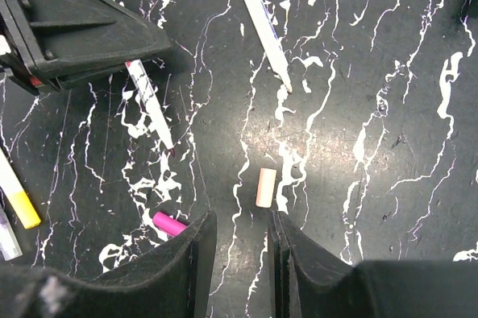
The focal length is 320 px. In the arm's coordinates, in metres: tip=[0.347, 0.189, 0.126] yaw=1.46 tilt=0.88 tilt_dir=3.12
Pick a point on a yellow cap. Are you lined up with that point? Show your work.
Yellow cap: pixel (20, 202)
Going straight down, the gripper lands at: (258, 201)
Error right in the image ≈ -0.198 m
Error up in the image ≈ -0.002 m
Image right, in the arm's axes = (cos(yaw), sin(yaw)) = (cos(1.46), sin(1.46)) = (0.111, 0.994)
Image up, in the arm's axes = (-sin(yaw), cos(yaw)) = (-0.994, 0.111)
Move = error right × image right + error up × image up = -0.198 × (0.111, 0.994) + (-0.002) × (-0.994, 0.111) = (-0.020, -0.197) m
New position = tip + move = (0.347, 0.189) + (-0.020, -0.197) = (0.327, -0.008) m
Distance to move = √((-0.020)² + (-0.197)²) = 0.198 m
Lined up (within 0.02 m)? 0.198 ≥ 0.02, so no
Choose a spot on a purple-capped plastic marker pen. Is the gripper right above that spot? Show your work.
Purple-capped plastic marker pen: pixel (165, 222)
Going straight down, the gripper lands at: (258, 201)
Error right in the image ≈ -0.074 m
Error up in the image ≈ -0.017 m
Image right, in the arm's axes = (cos(yaw), sin(yaw)) = (cos(1.46), sin(1.46)) = (0.111, 0.994)
Image up, in the arm's axes = (-sin(yaw), cos(yaw)) = (-0.994, 0.111)
Move = error right × image right + error up × image up = -0.074 × (0.111, 0.994) + (-0.017) × (-0.994, 0.111) = (0.009, -0.075) m
New position = tip + move = (0.347, 0.189) + (0.009, -0.075) = (0.356, 0.114) m
Distance to move = √(0.009² + (-0.075)²) = 0.076 m
Lined up (within 0.02 m)? 0.076 ≥ 0.02, so no
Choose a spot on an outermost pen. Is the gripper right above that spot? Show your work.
Outermost pen: pixel (11, 186)
Going straight down, the gripper lands at: (258, 201)
Error right in the image ≈ -0.207 m
Error up in the image ≈ 0.011 m
Image right, in the arm's axes = (cos(yaw), sin(yaw)) = (cos(1.46), sin(1.46)) = (0.111, 0.994)
Image up, in the arm's axes = (-sin(yaw), cos(yaw)) = (-0.994, 0.111)
Move = error right × image right + error up × image up = -0.207 × (0.111, 0.994) + 0.011 × (-0.994, 0.111) = (-0.034, -0.205) m
New position = tip + move = (0.347, 0.189) + (-0.034, -0.205) = (0.313, -0.016) m
Distance to move = √((-0.034)² + (-0.205)²) = 0.208 m
Lined up (within 0.02 m)? 0.208 ≥ 0.02, so no
